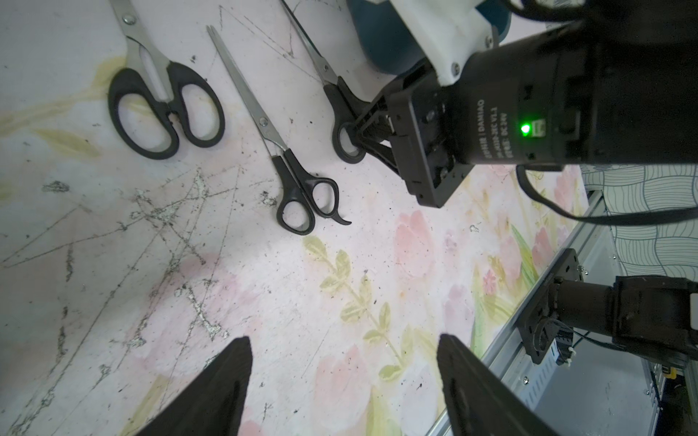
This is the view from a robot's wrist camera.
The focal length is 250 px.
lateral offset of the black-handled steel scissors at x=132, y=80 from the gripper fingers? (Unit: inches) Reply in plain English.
It comes to 4.9 inches left.
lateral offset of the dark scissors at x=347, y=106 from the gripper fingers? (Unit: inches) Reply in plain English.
It comes to 0.1 inches right.
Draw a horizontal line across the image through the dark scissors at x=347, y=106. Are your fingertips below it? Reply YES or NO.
YES.
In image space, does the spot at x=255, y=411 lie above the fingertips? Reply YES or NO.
NO.
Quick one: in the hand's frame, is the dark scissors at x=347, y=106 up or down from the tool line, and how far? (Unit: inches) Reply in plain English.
The dark scissors at x=347, y=106 is 2.7 inches up.
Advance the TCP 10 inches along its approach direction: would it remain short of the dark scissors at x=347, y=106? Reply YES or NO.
NO
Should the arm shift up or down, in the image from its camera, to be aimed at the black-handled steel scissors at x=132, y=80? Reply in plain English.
Go up.
